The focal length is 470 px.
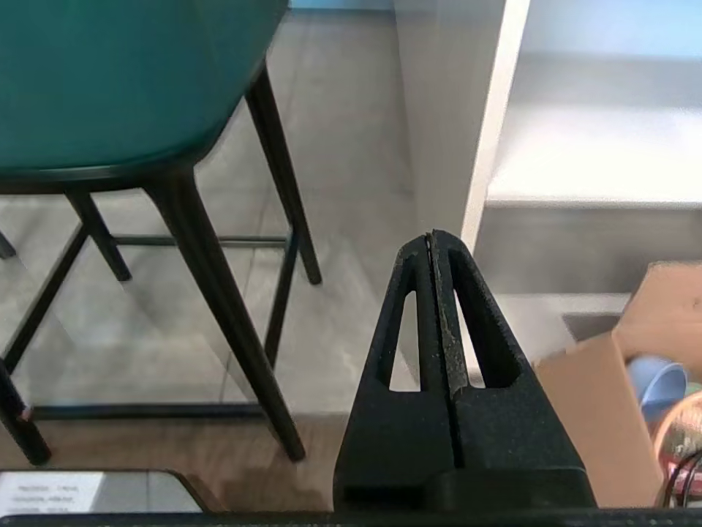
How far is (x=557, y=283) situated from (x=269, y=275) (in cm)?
56.9

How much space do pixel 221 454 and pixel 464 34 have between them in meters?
0.68

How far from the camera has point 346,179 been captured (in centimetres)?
121.9

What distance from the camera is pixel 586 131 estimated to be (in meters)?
0.53

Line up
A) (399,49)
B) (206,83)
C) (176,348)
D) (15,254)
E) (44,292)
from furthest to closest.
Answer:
1. (399,49)
2. (15,254)
3. (176,348)
4. (44,292)
5. (206,83)

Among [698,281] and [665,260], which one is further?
[665,260]

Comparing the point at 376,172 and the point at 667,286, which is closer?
the point at 667,286

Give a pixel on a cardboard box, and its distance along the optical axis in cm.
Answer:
[689, 352], 64.1 cm

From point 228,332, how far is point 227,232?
0.59 m

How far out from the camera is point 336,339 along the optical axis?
88.7 cm

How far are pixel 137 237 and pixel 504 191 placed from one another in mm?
706

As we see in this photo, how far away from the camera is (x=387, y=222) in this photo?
1.10 m

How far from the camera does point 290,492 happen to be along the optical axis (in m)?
0.70

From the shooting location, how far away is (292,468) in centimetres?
73.0

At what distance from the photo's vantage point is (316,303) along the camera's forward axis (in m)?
0.95

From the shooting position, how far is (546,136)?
1.706ft

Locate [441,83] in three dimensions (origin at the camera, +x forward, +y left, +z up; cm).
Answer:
(65.9, -12.9, 25.5)

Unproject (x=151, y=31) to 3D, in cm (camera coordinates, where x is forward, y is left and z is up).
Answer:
(30.4, 12.3, 14.4)
